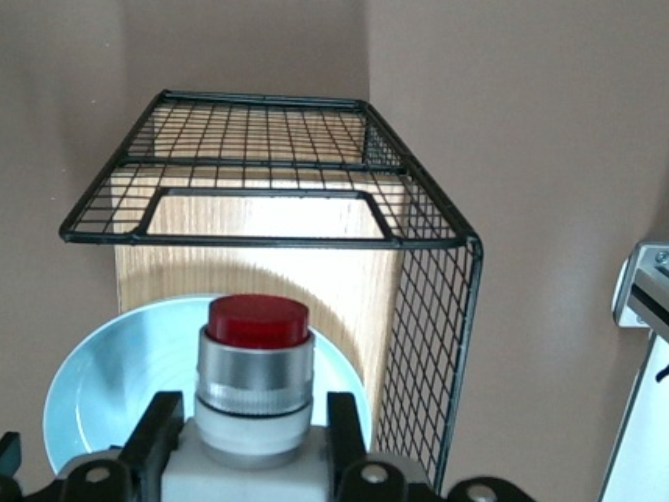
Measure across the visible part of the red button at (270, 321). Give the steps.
True span: about 2.3 cm
Edges: (209, 321), (307, 321)
Span in the image = 307 - 209 = 98 px
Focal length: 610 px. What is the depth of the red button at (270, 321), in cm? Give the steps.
Depth = focal length * true span / span in the image = 610 * 2.3 / 98 = 14.3 cm
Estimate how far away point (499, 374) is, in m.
0.553
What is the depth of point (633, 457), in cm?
60.2
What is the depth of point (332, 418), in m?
0.144
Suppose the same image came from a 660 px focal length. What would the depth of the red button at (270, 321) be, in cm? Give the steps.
Depth = focal length * true span / span in the image = 660 * 2.3 / 98 = 15.5 cm
